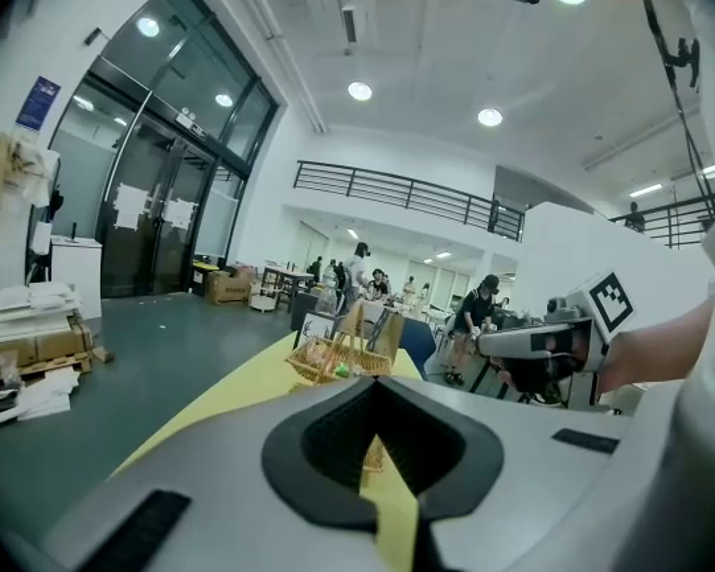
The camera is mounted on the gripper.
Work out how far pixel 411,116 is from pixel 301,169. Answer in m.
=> 3.151 m
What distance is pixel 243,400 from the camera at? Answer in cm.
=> 45.4 cm
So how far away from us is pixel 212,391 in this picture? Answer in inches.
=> 17.4 in
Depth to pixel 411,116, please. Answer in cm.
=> 383.4 cm
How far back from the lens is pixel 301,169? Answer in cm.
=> 493.9 cm
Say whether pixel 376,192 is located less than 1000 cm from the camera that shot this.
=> yes
